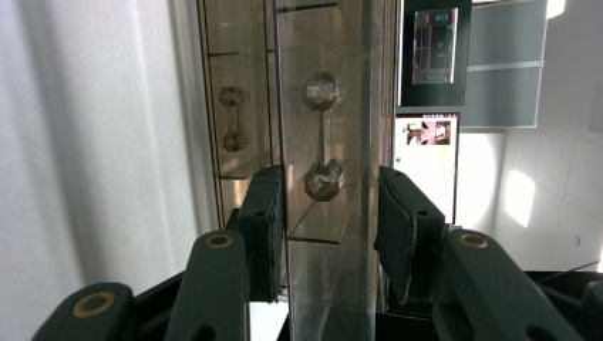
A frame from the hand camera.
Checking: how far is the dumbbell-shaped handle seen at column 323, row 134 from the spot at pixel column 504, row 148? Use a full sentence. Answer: Measured in 3D, the distance from the dumbbell-shaped handle seen at column 323, row 134 to the spot at pixel column 504, row 148 is 3.97 m.
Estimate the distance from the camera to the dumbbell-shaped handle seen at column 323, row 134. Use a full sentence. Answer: In camera coordinates, the dumbbell-shaped handle seen at column 323, row 134 has a depth of 0.09 m.
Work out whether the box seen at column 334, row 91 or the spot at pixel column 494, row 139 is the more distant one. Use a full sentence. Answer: Of the box seen at column 334, row 91 and the spot at pixel column 494, row 139, the one with the larger depth is the spot at pixel column 494, row 139.
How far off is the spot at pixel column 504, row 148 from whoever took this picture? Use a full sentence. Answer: The camera is separated from the spot at pixel column 504, row 148 by 3.37 m.
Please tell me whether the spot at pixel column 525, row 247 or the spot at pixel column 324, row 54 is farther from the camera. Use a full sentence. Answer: Comparing the spot at pixel column 324, row 54 and the spot at pixel column 525, row 247, the more distant object is the spot at pixel column 525, row 247.
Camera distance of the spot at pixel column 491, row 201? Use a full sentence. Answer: The z-distance from the camera to the spot at pixel column 491, row 201 is 3.52 m.
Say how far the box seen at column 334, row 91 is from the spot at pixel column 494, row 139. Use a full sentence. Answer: The segment joining the box seen at column 334, row 91 and the spot at pixel column 494, row 139 has a length of 3.92 m.
